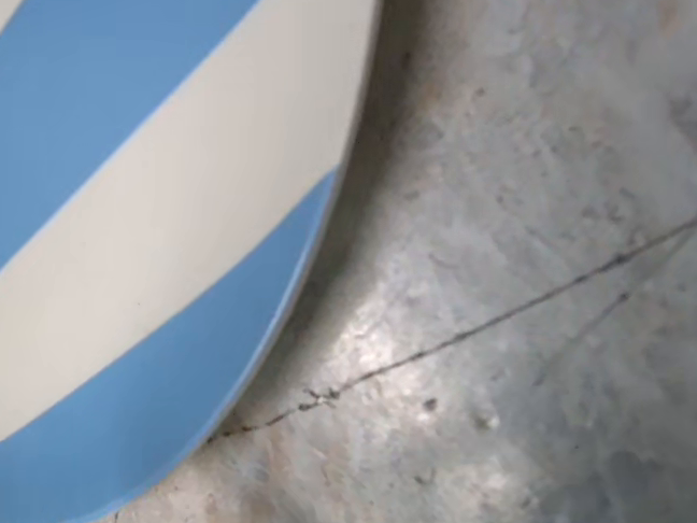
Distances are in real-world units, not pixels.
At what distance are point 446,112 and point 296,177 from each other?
0.02 meters

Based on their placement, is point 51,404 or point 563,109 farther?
point 51,404

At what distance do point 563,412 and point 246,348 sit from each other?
42 millimetres

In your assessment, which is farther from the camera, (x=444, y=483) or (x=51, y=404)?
(x=51, y=404)

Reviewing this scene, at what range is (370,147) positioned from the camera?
0.11 m

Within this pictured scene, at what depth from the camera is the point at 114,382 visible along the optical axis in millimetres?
125

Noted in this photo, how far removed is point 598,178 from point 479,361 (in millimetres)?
25

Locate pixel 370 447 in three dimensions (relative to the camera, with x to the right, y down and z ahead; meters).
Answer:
(0.002, 0.026, 0.110)

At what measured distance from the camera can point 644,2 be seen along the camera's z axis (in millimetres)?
92

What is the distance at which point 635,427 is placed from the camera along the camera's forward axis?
9.6cm

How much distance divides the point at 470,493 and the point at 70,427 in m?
0.07

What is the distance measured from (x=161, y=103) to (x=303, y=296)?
3.7cm

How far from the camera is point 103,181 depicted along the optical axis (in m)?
0.12

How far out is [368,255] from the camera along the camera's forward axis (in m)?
0.11

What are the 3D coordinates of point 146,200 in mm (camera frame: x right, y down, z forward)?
(-34, -10, 118)

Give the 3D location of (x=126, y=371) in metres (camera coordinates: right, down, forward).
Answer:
(-0.040, 0.018, 0.123)

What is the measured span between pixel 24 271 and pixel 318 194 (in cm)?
6.8

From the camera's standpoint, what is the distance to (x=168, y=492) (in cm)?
12.8

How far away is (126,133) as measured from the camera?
0.390ft

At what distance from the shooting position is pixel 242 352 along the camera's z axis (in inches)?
4.28
